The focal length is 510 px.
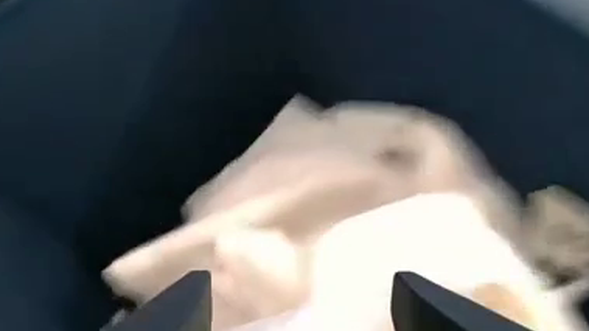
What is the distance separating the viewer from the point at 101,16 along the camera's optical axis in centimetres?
28.0

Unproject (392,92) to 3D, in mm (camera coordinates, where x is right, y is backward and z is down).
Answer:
(56, -300, -42)

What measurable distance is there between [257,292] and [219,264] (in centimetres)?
2.6

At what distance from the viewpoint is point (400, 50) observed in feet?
0.924

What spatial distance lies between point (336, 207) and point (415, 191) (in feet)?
0.138

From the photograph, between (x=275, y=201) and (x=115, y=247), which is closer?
(x=275, y=201)

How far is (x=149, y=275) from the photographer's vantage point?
265 millimetres

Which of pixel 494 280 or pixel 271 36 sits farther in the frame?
pixel 271 36

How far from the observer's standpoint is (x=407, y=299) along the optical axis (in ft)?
0.315

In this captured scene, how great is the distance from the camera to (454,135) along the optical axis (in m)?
0.276

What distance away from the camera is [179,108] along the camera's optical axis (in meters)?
0.349

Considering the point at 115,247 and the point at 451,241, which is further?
the point at 115,247

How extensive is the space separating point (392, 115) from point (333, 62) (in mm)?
58

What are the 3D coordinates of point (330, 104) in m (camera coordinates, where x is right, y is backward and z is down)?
(0.023, -0.350, -0.041)

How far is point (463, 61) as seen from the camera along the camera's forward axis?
0.254m

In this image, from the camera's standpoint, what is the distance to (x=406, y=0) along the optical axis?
0.860 feet

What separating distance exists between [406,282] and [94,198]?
297mm

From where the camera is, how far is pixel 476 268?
0.232 meters

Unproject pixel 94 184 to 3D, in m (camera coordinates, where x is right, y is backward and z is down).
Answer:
(-0.140, -0.341, 0.013)

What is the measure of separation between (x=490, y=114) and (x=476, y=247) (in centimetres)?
6.6

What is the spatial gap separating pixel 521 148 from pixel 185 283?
203mm
